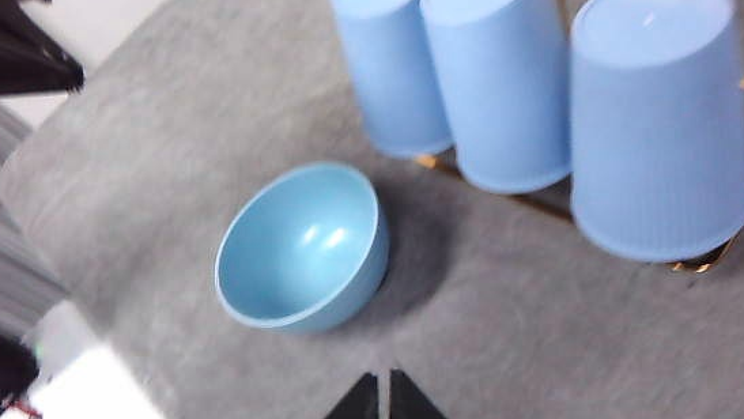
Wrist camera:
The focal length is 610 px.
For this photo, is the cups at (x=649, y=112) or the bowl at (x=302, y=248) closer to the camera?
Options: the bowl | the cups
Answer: the cups
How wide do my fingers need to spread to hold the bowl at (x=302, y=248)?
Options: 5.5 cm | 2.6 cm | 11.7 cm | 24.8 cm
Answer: 11.7 cm
